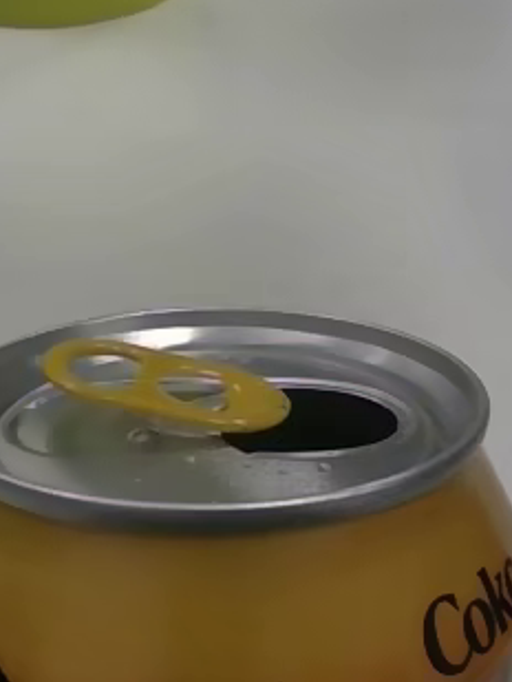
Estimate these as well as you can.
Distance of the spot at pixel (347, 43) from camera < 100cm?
yep
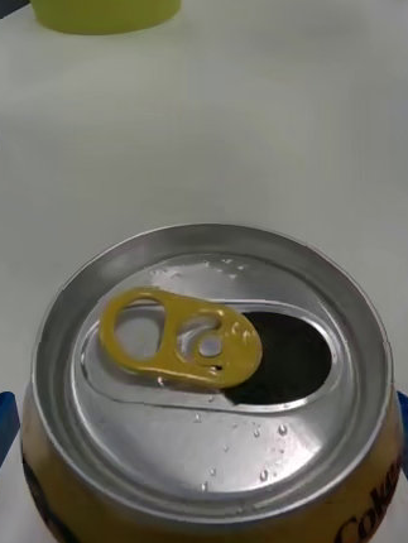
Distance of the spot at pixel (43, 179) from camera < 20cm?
nope
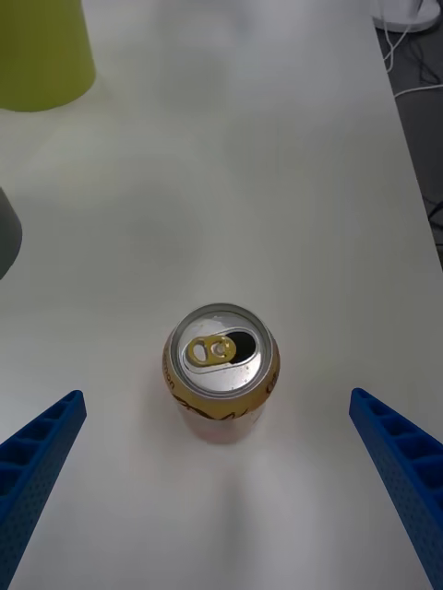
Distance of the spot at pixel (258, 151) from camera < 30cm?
nope
